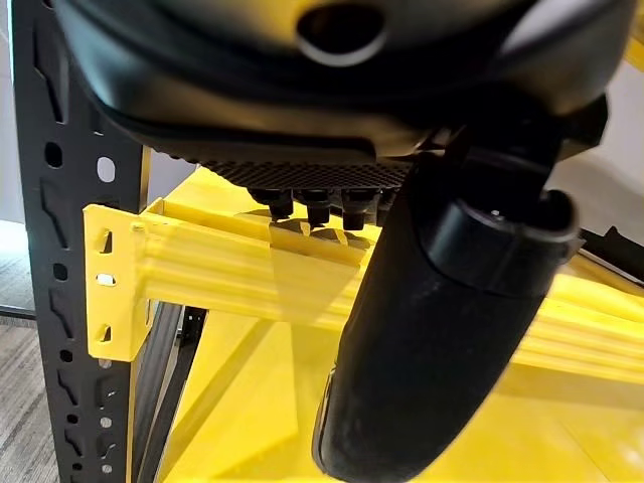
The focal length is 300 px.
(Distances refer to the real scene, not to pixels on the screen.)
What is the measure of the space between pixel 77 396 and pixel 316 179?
26.2 cm

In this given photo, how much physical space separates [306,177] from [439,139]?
37mm

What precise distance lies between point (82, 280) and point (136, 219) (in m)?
0.057

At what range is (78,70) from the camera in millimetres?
53

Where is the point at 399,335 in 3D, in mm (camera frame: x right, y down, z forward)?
(15, 17, 69)

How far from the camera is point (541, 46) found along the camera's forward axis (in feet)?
0.145

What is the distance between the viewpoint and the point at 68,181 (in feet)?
0.533

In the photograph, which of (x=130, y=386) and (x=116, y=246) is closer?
(x=116, y=246)

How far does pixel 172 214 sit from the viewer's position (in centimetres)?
17.6

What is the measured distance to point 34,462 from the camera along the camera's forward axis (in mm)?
513

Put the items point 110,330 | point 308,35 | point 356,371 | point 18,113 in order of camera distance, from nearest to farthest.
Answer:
point 308,35 → point 356,371 → point 18,113 → point 110,330

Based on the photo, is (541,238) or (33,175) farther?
(33,175)

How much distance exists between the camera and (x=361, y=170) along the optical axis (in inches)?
2.98

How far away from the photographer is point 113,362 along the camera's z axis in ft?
0.700

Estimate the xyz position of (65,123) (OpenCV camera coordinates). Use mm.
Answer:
(-135, -68, 152)

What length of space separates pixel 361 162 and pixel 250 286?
0.428ft

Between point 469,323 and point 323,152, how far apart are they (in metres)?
0.047

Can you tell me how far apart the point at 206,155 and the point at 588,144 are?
78 mm

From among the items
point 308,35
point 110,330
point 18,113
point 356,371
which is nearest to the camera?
point 308,35

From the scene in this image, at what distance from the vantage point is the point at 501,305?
0.062 meters

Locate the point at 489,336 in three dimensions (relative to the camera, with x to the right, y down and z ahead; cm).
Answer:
(3.3, 1.7, 6.5)

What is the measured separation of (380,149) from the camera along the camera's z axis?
6.4 centimetres

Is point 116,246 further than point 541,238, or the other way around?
point 116,246
